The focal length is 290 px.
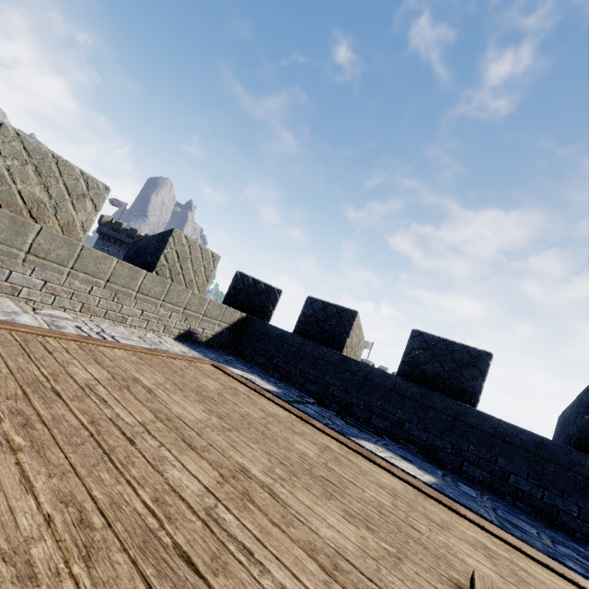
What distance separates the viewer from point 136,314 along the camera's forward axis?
5211mm

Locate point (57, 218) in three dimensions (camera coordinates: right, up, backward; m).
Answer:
(-3.39, 1.08, -4.21)

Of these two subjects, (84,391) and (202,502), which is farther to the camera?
(84,391)

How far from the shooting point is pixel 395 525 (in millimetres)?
2125

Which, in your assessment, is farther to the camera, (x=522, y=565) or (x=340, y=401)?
(x=340, y=401)

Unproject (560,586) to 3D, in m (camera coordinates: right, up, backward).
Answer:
(2.03, -2.23, -2.25)

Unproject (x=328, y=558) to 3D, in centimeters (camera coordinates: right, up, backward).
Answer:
(17, -135, -151)

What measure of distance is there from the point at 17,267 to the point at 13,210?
749mm

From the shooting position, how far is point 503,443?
4336 millimetres

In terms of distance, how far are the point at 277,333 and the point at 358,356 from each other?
6.65 ft

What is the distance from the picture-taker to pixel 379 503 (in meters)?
2.38

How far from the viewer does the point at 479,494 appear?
3883mm

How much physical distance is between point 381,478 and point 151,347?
352 centimetres

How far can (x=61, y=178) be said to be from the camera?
13.5 ft

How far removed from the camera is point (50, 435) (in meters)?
1.55

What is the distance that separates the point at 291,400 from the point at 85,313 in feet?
11.5

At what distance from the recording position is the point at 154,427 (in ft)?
6.85

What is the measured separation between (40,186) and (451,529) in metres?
6.04

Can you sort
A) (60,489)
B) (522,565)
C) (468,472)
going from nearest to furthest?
(60,489)
(522,565)
(468,472)

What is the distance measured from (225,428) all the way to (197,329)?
409 cm

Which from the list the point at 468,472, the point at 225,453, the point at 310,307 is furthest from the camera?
the point at 310,307

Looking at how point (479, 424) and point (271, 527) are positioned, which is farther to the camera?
point (479, 424)

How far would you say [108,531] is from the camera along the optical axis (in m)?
1.14
